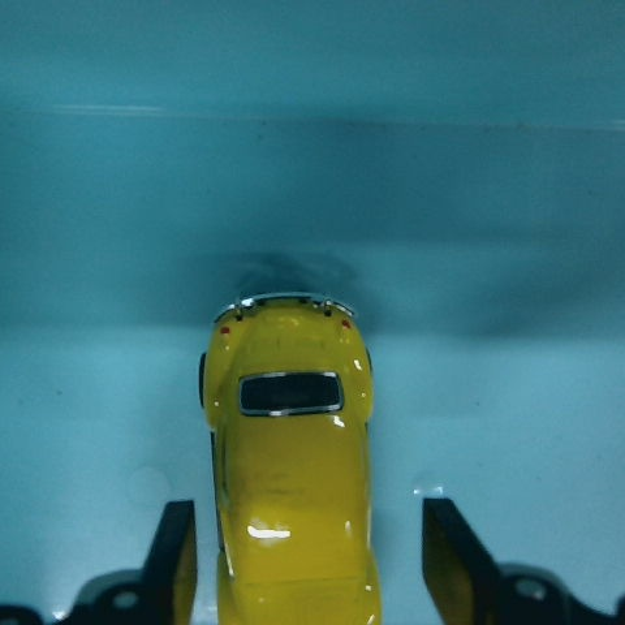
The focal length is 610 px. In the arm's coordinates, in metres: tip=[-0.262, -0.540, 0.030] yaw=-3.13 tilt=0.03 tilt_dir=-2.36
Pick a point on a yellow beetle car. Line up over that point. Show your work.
Yellow beetle car: at (284, 365)
Where the gripper would land: (307, 530)
Error right in the image: about -0.005 m
Error up in the image: about 0.044 m
Image right, in the arm's axes = (cos(yaw), sin(yaw)) = (cos(-3.13), sin(-3.13)) = (-1.000, -0.012)
Image up, in the arm's axes = (-sin(yaw), cos(yaw)) = (0.012, -1.000)
Move = error right * image right + error up * image up = -0.005 * (-1.000, -0.012) + 0.044 * (0.012, -1.000) = (0.006, -0.044) m
New position = tip + move = (-0.262, -0.540) + (0.006, -0.044) = (-0.256, -0.584) m
Distance to move = sqrt(0.006^2 + (-0.044)^2) = 0.044 m
Lined up already (within 0.02 m)? 0.044 >= 0.02, so no
